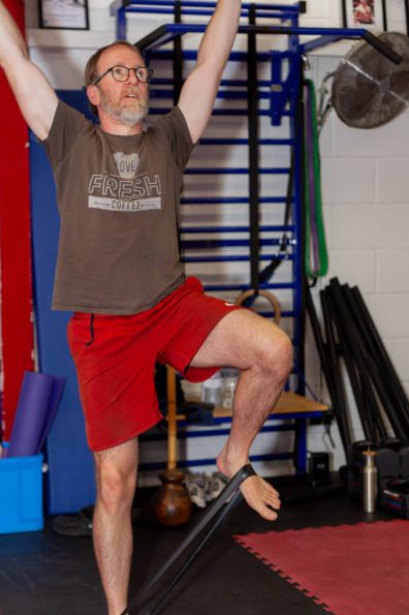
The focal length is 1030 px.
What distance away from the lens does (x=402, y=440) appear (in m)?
5.26

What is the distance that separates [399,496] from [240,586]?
122 centimetres

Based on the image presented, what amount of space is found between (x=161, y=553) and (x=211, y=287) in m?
1.61

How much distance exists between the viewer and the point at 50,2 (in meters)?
5.15

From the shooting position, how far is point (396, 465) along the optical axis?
16.7 feet

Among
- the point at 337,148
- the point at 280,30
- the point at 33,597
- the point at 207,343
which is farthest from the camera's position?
the point at 337,148

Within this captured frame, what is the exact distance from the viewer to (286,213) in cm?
549

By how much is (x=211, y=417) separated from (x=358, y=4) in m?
2.43

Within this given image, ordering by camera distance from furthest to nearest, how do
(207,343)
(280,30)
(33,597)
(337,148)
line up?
(337,148) > (280,30) > (33,597) > (207,343)

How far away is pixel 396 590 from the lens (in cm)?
386

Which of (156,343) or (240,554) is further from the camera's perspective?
(240,554)

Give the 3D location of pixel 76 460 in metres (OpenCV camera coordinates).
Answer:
(-0.60, 0.72, 4.87)

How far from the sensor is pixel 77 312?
334 centimetres

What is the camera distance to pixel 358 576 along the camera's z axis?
13.2 ft

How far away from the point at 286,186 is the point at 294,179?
0.43 feet

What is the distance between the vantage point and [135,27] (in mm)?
5306

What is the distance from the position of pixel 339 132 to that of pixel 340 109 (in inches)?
13.2

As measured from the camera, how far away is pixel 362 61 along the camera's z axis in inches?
207

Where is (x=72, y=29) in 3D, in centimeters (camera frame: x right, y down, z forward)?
(-67, -141, 519)

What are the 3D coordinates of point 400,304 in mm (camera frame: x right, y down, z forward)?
(1120, -18, 5918)

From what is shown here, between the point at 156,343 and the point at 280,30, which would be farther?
the point at 280,30

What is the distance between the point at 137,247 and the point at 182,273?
0.19 metres

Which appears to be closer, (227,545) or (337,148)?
(227,545)
